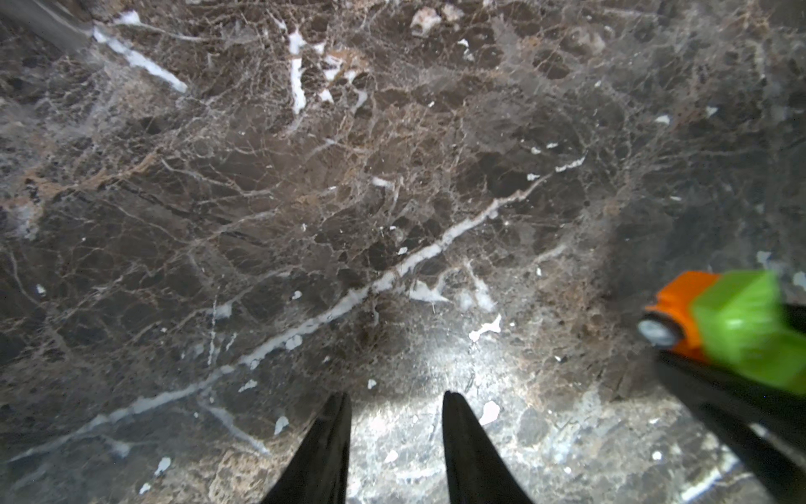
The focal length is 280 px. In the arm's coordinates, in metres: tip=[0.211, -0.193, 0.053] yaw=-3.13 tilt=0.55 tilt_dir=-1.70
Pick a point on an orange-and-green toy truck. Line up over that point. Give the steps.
Orange-and-green toy truck: at (718, 317)
Where the gripper would land: (389, 362)
Offset right in the image ≈ 0.103 m
Offset up in the image ≈ 0.027 m
Image right, in the arm's axes = (cos(yaw), sin(yaw)) = (cos(-3.13), sin(-3.13)) = (-1.000, -0.012)
Image up, in the arm's axes = (-sin(yaw), cos(yaw)) = (0.012, -1.000)
Move = offset right × image right + offset up × image up = 0.103 × (-1.000, -0.012) + 0.027 × (0.012, -1.000) = (-0.103, -0.028) m
New position = tip + move = (0.211, -0.193) + (-0.103, -0.028) = (0.108, -0.221) m
Distance to move = √((-0.103)² + (-0.028)²) = 0.107 m
Lined up to begin with (within 0.02 m)? 0.107 ≥ 0.02, so no
